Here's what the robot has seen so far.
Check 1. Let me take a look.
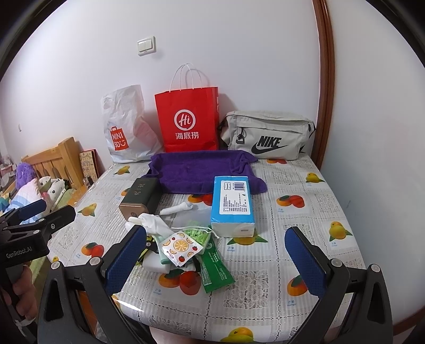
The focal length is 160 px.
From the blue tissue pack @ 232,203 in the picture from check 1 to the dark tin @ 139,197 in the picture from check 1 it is 22.7 cm.
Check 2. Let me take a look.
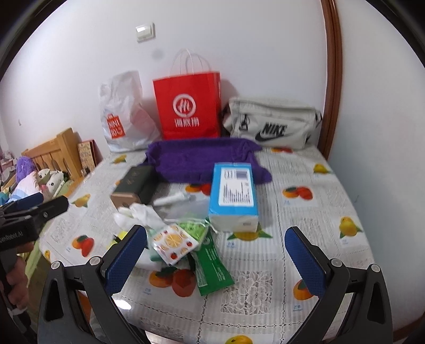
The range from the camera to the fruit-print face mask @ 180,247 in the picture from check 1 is 28.2 cm.
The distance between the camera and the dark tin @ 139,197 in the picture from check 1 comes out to 37.5 cm.
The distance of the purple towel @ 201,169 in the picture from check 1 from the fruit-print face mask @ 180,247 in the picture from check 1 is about 34.0 cm.
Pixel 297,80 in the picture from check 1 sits 55.9 cm from the camera.
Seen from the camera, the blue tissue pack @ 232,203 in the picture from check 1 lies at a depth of 35.3 cm.
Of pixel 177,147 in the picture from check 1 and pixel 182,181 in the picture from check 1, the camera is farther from pixel 177,147 in the picture from check 1.
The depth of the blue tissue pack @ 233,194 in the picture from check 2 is 31.3 cm.
